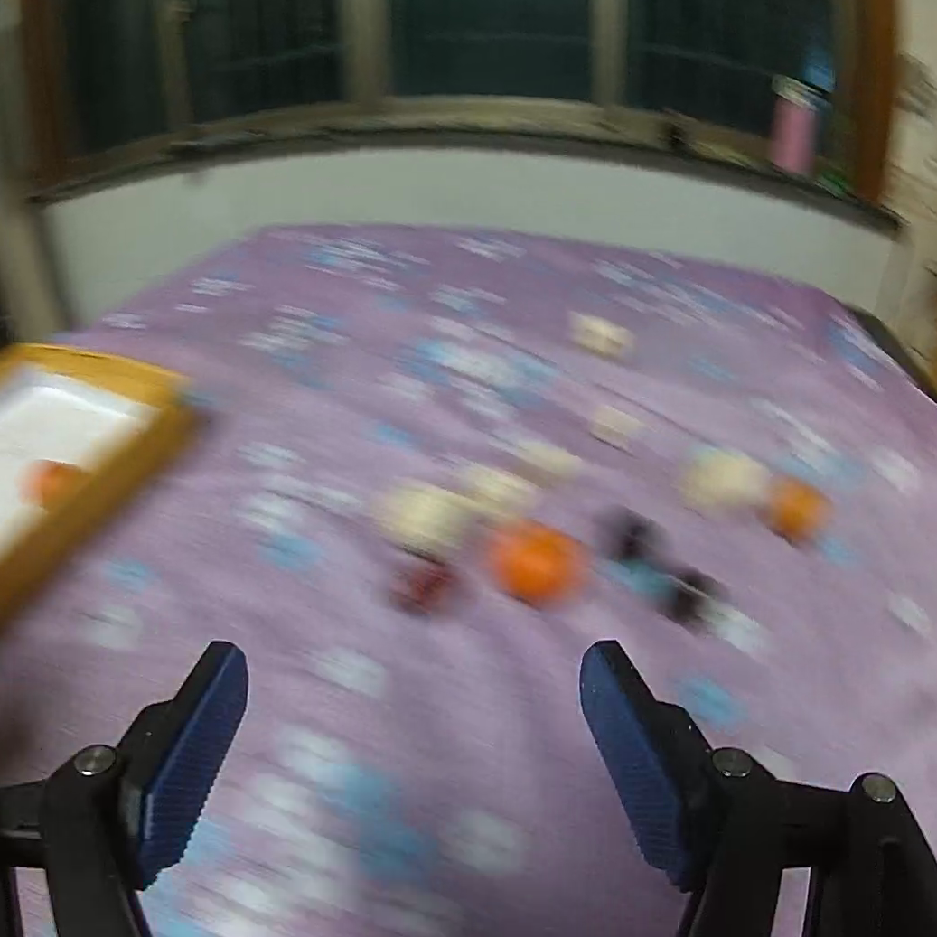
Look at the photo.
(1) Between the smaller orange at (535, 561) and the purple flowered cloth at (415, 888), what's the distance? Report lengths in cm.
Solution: about 12.9 centimeters
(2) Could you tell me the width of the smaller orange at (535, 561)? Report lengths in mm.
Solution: about 39 millimeters
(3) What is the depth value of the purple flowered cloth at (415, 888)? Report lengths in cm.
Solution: about 14.3 centimeters
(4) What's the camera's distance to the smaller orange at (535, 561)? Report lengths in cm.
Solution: about 21.4 centimeters
